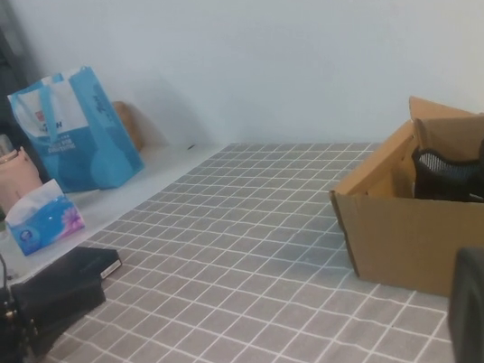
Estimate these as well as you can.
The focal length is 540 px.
Prompt: Does the blue bag @ x=77, y=126 need to be pushed right or left to be horizontally centred in the photo? Format: JSON
Response: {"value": "right"}

Prompt: With the gripper camera view in mind, would the blue bag @ x=77, y=126 be wider than 4in? Format: JSON
Response: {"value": true}

Prompt: For the blue bag @ x=77, y=126 to reach the tissue pack, which vertical direction in the image does it need to move? Format: JSON
Response: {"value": "down"}

